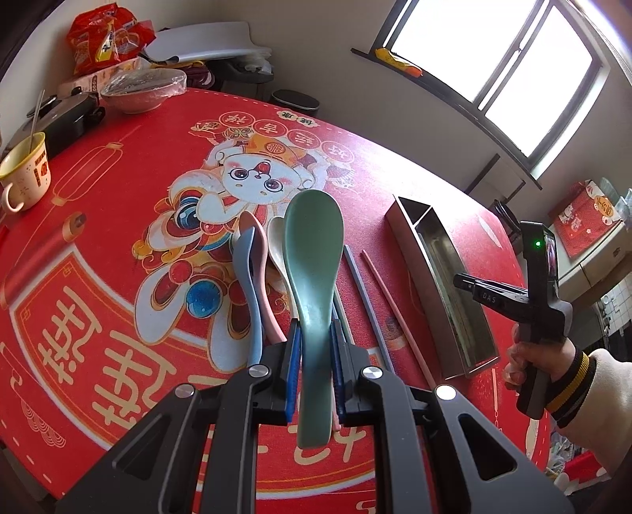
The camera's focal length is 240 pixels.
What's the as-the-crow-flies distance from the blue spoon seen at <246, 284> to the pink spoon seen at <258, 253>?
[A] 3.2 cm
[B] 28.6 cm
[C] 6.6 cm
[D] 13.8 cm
[A] 3.2 cm
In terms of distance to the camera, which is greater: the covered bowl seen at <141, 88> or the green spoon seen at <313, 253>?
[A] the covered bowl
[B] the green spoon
[A] the covered bowl
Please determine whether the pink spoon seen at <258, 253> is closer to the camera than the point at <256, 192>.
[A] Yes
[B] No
[A] Yes
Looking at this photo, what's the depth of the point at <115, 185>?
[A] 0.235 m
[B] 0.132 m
[A] 0.235 m
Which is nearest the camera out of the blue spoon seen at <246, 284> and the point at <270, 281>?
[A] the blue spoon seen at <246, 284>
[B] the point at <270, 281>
[A] the blue spoon seen at <246, 284>
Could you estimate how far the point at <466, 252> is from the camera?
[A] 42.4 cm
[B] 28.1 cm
[A] 42.4 cm
